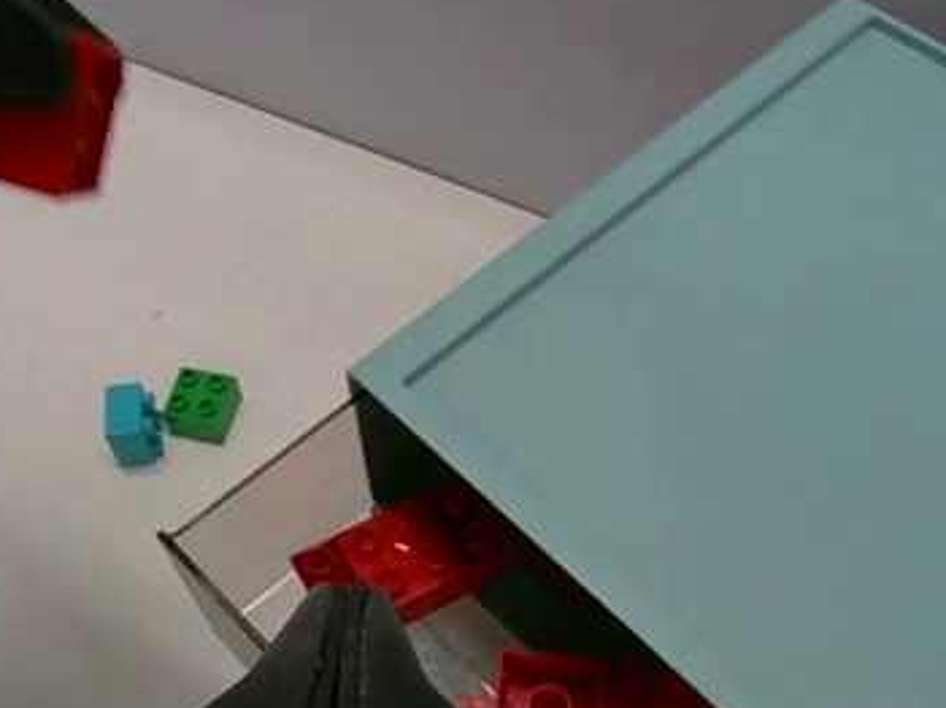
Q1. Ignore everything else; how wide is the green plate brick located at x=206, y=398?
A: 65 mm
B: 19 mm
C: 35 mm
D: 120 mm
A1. C

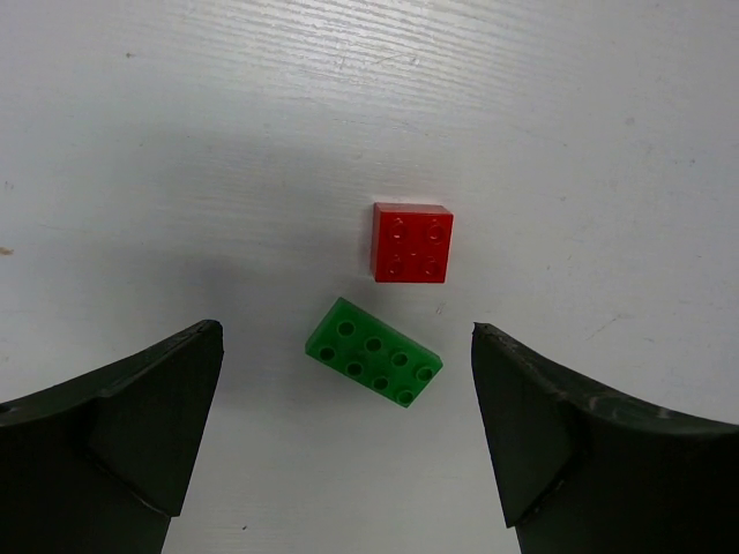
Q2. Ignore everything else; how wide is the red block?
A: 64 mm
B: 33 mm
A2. B

